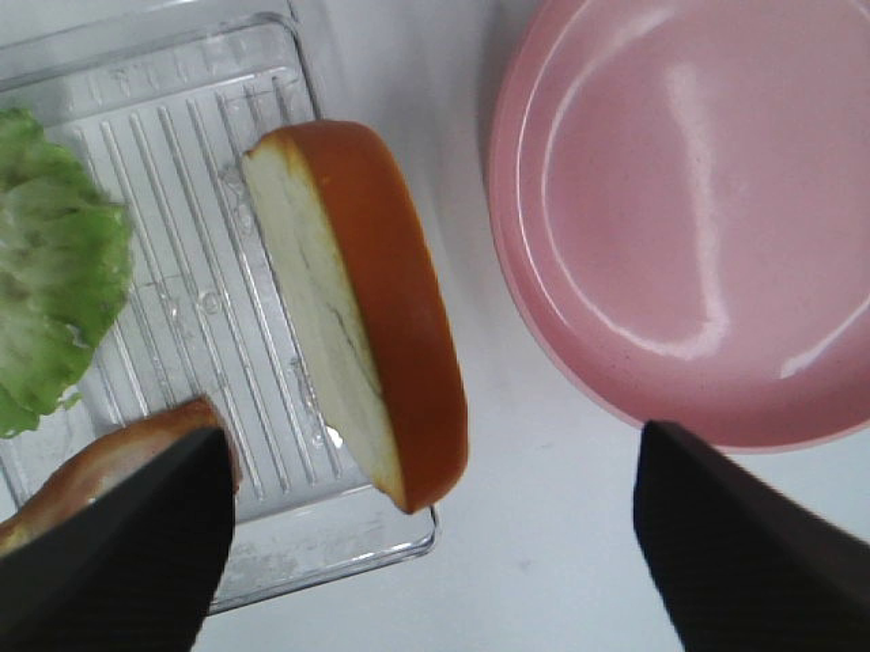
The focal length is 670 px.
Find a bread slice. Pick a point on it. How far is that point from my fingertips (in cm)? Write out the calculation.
Where the fingertips would meet: at (432, 472), depth ≈ 12.1 cm
Bread slice: at (340, 224), depth ≈ 13.4 cm
Ahead = object depth - fingertip depth = 13.4 - 12.1 = 1.3 cm
Right of the fingertips ≈ -1.8 cm
Down from the fingertips ≈ -4.6 cm
Straight-line distance = √(ahead² + right² + down²) = √(1.3² + (-1.8)² + (-4.6)²) = 5.1 cm
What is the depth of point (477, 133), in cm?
26.4
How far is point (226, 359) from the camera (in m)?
0.269
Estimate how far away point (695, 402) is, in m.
0.273
